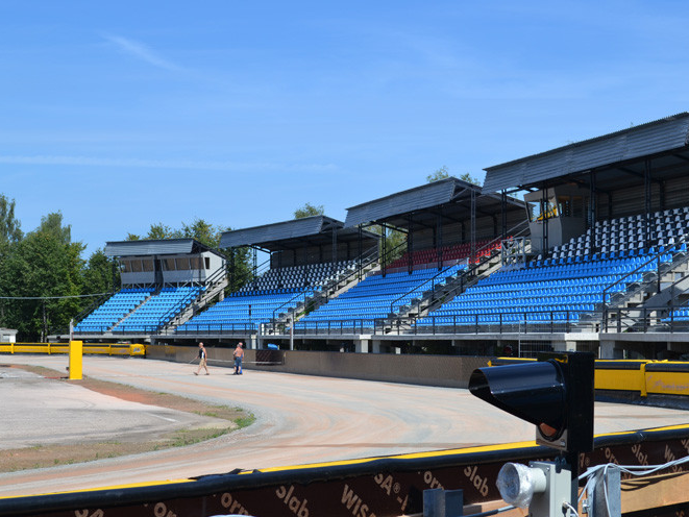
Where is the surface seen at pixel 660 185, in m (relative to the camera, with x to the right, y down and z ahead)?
(14.53, -3.38, 38.73)

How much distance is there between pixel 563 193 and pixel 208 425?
28.3 metres

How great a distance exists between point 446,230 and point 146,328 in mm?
25764

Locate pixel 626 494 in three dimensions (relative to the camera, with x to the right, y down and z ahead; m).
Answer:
(1.76, 1.47, 5.24)

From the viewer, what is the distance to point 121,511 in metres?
3.55

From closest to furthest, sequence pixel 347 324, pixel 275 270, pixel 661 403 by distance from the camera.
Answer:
pixel 661 403
pixel 347 324
pixel 275 270

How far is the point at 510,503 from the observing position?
4225mm

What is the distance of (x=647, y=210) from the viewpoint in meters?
33.7

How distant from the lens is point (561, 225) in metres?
41.6

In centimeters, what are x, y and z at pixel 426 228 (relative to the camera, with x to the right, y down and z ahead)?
(554, -200, 5716)

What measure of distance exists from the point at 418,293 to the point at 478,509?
132 ft

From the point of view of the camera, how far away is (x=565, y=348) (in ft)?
93.1

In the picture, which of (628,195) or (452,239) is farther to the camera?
(452,239)

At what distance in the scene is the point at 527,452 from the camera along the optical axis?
15.4 ft

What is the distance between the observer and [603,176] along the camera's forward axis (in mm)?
39378

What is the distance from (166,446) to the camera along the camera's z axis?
14.8 m

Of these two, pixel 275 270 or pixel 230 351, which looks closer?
pixel 230 351

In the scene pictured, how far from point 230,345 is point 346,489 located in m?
55.0

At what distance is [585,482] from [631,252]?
31.6 metres

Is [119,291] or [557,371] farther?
[119,291]

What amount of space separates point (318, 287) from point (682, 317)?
109 ft

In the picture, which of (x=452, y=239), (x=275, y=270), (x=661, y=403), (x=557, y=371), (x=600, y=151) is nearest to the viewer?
(x=557, y=371)

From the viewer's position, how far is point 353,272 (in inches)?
2289
